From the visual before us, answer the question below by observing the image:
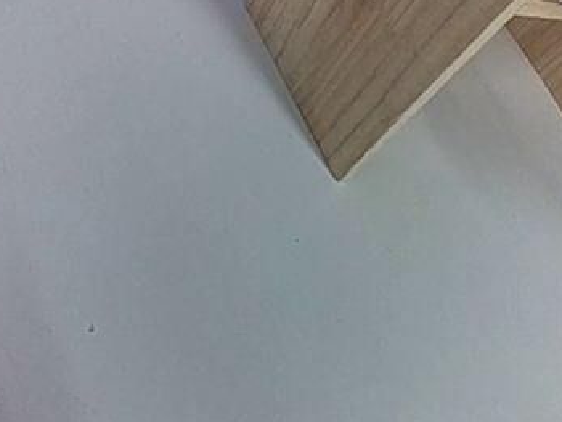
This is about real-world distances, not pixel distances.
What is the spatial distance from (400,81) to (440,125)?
18.5cm

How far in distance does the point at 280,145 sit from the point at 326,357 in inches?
6.65

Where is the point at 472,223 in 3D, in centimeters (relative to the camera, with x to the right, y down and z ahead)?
(17.3, 1.1, 47.5)

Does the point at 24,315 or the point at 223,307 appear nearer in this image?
the point at 24,315

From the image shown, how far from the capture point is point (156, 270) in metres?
0.35

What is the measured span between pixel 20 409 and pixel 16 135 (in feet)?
0.60

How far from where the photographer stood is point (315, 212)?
16.34 inches

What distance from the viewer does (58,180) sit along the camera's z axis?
350 mm

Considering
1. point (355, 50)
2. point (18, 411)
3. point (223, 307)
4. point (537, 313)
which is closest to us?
point (18, 411)

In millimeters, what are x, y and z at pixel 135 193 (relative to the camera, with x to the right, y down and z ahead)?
(-100, -12, 367)

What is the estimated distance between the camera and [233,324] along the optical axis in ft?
1.15

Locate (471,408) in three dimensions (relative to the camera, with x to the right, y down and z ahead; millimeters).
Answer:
(145, 153, 386)

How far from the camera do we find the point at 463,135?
20.69 inches

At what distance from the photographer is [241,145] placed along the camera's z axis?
0.42m

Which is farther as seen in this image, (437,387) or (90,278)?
(437,387)

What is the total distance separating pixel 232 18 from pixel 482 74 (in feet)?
0.99

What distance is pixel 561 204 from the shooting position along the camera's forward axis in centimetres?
54.4

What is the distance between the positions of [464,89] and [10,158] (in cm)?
45.3

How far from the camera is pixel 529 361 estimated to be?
428mm

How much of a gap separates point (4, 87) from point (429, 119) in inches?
14.98

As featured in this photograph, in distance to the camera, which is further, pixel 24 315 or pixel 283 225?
pixel 283 225

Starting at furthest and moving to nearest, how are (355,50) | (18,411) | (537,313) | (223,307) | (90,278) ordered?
(537,313), (355,50), (223,307), (90,278), (18,411)

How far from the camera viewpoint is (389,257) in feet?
1.38
